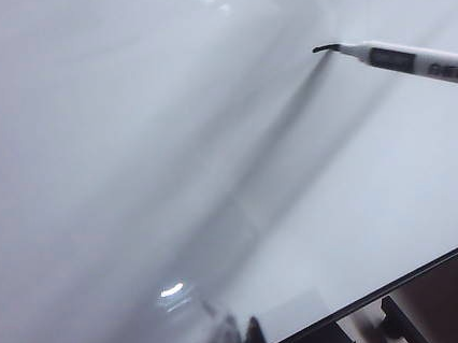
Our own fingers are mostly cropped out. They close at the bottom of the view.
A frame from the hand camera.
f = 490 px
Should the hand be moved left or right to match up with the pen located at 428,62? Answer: Right
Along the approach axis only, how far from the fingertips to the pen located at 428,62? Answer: 0.182 m
